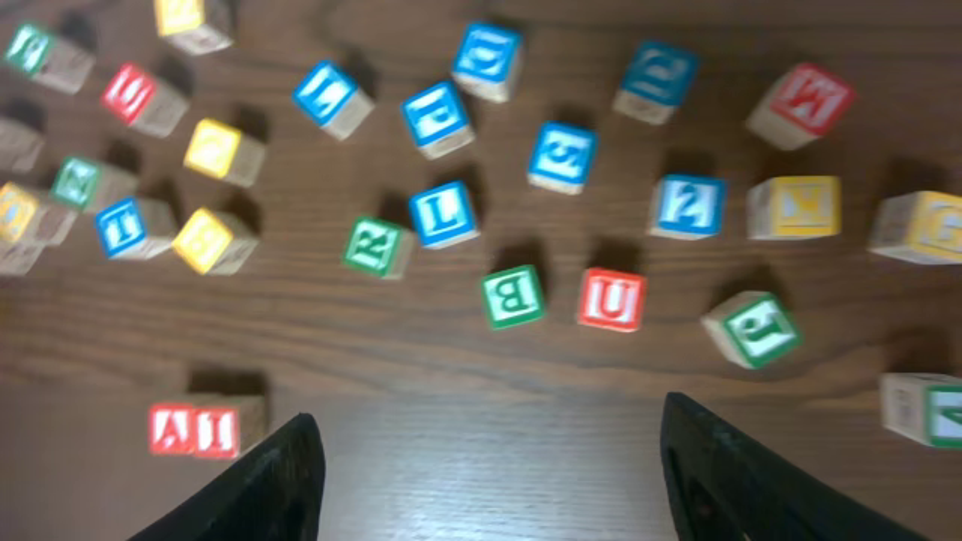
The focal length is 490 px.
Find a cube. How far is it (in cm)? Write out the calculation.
Pixel: (800, 110)
Endpoints: (773, 87), (828, 130)
Apparent span = √((828 - 773)² + (130 - 87)²) = 70 px
Real span ≈ 3.5 cm
Depth = focal length × real span / apparent span = 490 × 3.5 / 70 = 24.5 cm
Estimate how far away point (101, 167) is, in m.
0.313
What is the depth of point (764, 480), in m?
0.062
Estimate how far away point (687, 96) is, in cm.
28.9
